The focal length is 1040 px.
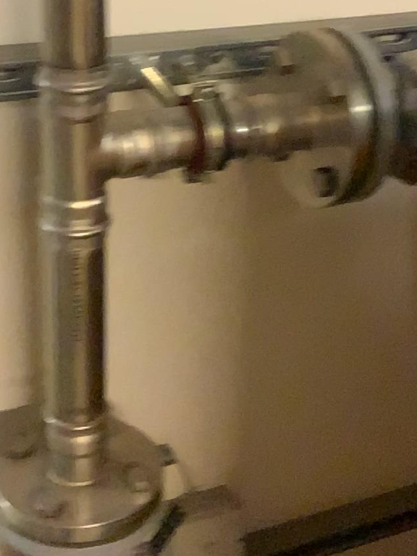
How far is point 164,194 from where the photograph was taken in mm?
1134

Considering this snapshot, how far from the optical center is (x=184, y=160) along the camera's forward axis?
0.88m

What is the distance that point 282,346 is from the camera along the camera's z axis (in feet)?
4.32

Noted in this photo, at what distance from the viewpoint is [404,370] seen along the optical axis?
1436 mm

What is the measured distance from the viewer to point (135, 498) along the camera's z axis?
0.98 metres

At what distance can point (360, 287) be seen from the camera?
4.36ft

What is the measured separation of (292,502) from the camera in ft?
4.76

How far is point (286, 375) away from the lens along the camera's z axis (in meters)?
1.34

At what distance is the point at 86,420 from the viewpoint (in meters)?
0.96
